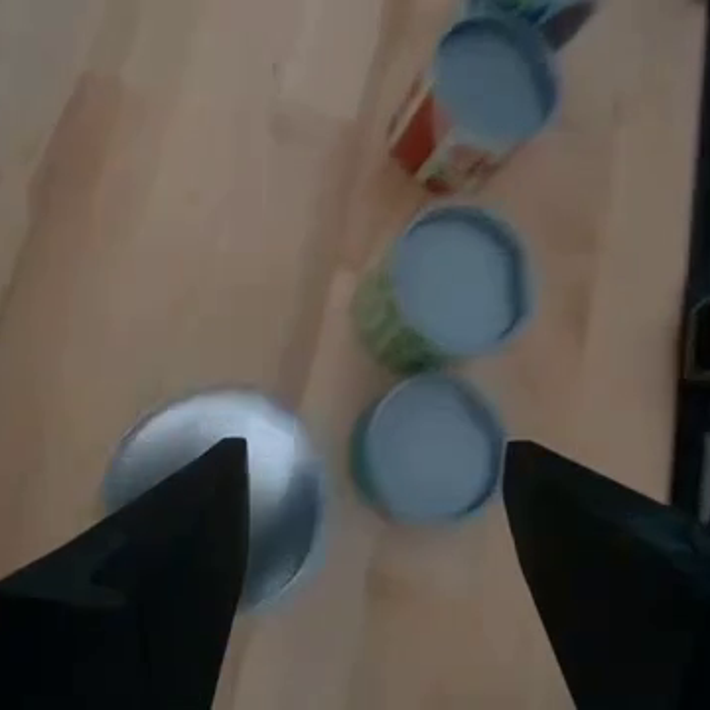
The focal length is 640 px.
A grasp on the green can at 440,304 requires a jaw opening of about 0.082 m.
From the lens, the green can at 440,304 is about 0.268 m away.
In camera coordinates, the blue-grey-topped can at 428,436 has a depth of 0.281 m.
